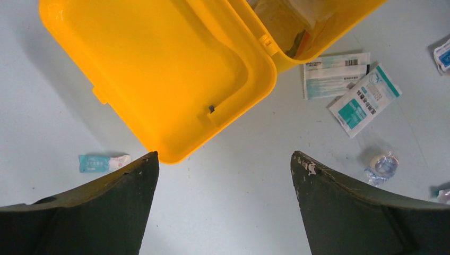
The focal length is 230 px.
**The distance from the gripper fingertips to the lid is what?**
5.6 inches.

